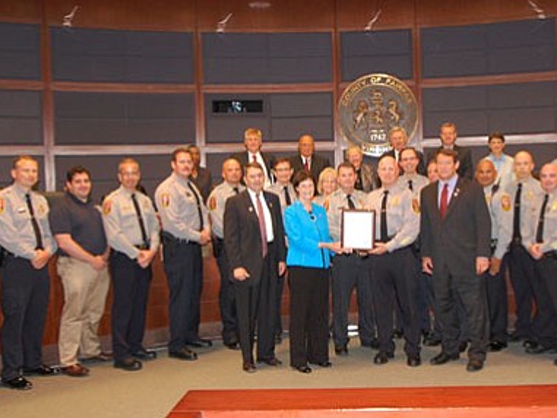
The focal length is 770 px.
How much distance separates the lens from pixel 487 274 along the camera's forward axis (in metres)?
6.67

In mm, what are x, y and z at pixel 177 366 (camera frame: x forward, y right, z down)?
(6367, -822, 1289)

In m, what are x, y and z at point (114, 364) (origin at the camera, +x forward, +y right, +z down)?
(6.38, -1.33, 1.27)

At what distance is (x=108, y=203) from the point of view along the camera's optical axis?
6475 millimetres

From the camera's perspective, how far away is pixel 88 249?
6.27m

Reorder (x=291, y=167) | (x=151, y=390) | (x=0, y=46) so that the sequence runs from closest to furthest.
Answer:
(x=151, y=390)
(x=291, y=167)
(x=0, y=46)

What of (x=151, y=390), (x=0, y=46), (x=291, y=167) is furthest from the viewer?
(x=0, y=46)

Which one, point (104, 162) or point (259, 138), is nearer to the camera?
point (259, 138)

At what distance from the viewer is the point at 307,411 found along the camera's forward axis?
2.07 metres

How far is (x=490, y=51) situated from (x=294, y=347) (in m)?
4.96

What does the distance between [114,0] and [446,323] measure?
5.69m

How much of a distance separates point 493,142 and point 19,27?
17.9 feet

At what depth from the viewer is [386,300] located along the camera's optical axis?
619 centimetres

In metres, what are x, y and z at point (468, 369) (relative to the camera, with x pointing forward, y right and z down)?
(5.77, 1.45, 1.23)

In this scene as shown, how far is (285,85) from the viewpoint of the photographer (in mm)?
9499

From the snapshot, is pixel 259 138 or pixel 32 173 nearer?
pixel 32 173

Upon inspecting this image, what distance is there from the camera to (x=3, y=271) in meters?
5.88

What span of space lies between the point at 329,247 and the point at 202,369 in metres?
1.43

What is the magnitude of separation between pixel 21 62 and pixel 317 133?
139 inches

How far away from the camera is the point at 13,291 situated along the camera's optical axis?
5857 millimetres

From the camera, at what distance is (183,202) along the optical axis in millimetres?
6782

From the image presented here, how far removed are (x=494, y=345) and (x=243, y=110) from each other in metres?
4.46

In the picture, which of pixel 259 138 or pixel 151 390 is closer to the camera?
pixel 151 390
